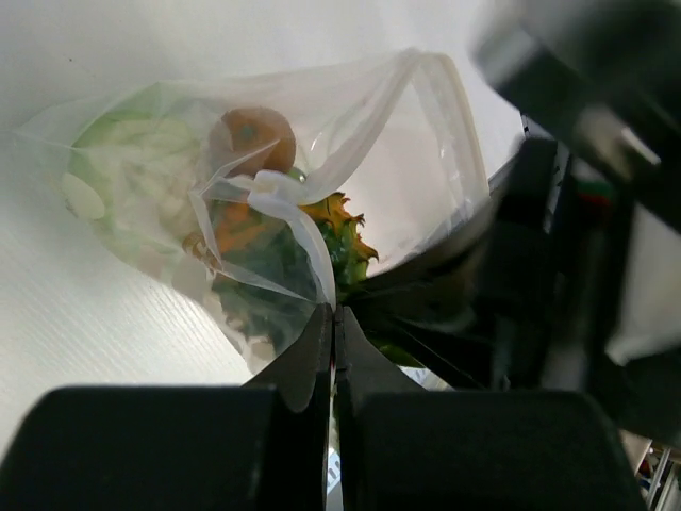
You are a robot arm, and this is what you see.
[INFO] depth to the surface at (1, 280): 275 millimetres
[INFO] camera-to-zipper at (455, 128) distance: 553 millimetres
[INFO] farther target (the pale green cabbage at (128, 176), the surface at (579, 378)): the pale green cabbage at (128, 176)
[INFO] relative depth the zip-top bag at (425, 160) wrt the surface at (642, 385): 440 millimetres
